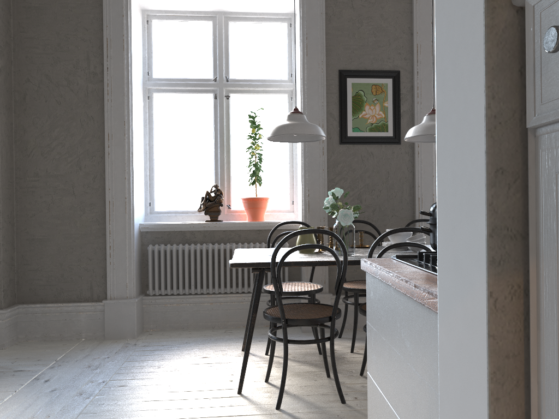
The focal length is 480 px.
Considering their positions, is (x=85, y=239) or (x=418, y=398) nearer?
(x=418, y=398)

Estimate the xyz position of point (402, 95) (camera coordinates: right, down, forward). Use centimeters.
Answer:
(86, -96, 406)

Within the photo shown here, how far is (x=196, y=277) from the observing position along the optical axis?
13.5ft

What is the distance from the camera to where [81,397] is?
2624 millimetres

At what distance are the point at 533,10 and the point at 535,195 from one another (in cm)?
22

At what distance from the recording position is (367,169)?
13.2 ft

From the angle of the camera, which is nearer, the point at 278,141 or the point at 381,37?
the point at 278,141

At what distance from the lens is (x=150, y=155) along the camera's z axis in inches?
168

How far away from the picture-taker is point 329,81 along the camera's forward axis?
4.01 metres

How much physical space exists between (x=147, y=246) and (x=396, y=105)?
2400 mm

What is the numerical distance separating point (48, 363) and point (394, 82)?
11.0 ft

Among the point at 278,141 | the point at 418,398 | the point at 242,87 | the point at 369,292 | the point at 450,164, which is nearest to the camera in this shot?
the point at 450,164

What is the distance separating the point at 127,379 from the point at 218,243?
4.86 ft

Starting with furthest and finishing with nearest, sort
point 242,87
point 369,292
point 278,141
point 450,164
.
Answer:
point 242,87
point 278,141
point 369,292
point 450,164

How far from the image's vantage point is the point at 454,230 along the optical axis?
2.36 feet

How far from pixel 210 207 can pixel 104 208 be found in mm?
838

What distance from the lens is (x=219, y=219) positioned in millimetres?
4291

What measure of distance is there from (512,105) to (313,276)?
3.16 metres

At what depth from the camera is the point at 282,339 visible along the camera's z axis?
252 cm

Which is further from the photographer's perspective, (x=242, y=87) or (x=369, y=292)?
(x=242, y=87)

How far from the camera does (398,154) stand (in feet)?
13.3

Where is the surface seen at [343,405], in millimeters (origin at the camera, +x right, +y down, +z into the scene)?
(219, 1008, 2482)

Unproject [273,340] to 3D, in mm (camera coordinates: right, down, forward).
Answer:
(-157, 759, 2796)
